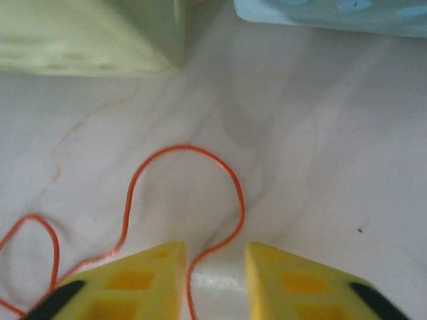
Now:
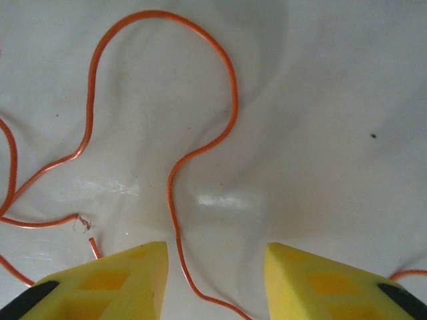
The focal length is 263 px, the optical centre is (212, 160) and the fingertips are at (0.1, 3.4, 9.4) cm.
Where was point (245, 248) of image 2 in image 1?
out of view
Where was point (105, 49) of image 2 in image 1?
[144, 169]
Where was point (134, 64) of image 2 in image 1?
[161, 181]
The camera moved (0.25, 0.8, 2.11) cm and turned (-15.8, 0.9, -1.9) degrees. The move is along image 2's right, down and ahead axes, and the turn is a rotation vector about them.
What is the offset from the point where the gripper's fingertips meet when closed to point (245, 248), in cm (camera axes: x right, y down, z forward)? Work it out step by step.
In image 1: out of view, so can't triangulate
Estimated depth: about 10.2 cm
Right of the camera = (x - centre x) * depth / focal length = (245 - 212) * 10.2 / 263 = 1.3 cm
Down from the camera = (y - centre y) * depth / focal length = (248 - 160) * 10.2 / 263 = 3.4 cm
Offset = (right, down, depth) - fingertips = (1.3, 3.4, 10.2) - (0.1, 3.4, 9.4) = (1.2, 0.0, 0.8) cm
Between the fingers? maybe
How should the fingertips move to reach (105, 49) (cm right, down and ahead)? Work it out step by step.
In image 1: (144, 169)
Lens distortion: small
Without the rotation = (144, 169) rotated by (15.8, -0.9, 1.9) degrees = (138, 93)
Parallax in y = 93 - 49 = 44 px
Pixels from centre = 93 - 160 = -67 px
Depth = (focal length * move down - pixels from centre * move ahead) / parallax = (263 * 0.8 - (-67) * 2.11) / 44 = (210.4 - (-141.37)) / 44 = 351.77 / 44 = 8.0 cm
Right of the camera = (x - centre x) * depth / focal length = (105 - 212) * 8.0 / 263 = -3.3 cm
Down from the camera = (y - centre y) * depth / focal length = (49 - 160) * 8.0 / 263 = -3.4 cm
Offset = (right, down, depth) - fingertips = (-3.3, -3.4, 8.0) - (0.1, 3.4, 9.4) = (-3.4, -6.8, -1.4) cm
Between the fingers? no
